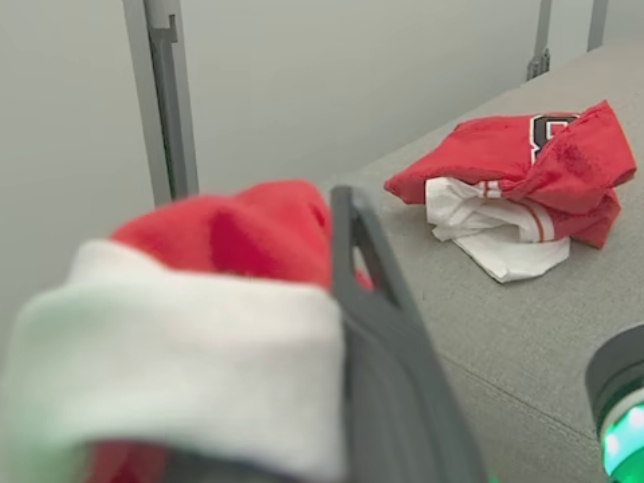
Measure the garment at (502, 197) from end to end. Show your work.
Actual size ~ 16.8 cm
Edges: (434, 228), (627, 141)
Apparent size = sqrt((627 - 434)**2 + (228 - 141)**2) = 212 px
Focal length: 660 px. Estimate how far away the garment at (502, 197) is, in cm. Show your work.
Distance from the camera = focal length * actual size / apparent size = 660 * 16.8 / 212 = 52.3 cm
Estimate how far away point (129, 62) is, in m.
0.756
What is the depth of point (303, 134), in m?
1.032
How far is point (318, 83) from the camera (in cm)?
102.2
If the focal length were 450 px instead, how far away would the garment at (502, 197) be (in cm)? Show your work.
Distance from the camera = focal length * actual size / apparent size = 450 * 16.8 / 212 = 35.7 cm
